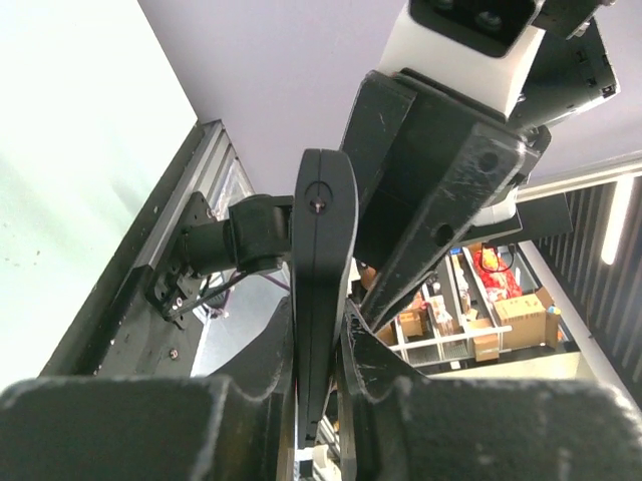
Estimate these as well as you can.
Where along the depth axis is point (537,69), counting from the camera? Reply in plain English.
Its depth is about 188 mm.
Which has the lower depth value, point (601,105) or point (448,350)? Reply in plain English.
Point (601,105).
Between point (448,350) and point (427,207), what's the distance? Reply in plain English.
My estimate is 4105 mm.
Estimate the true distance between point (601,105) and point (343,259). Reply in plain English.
~788 mm
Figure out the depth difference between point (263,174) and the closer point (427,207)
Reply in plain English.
Point (263,174) sits 633 mm further back.
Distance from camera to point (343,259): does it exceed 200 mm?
nope
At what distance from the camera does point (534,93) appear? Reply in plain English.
194 mm, roughly.
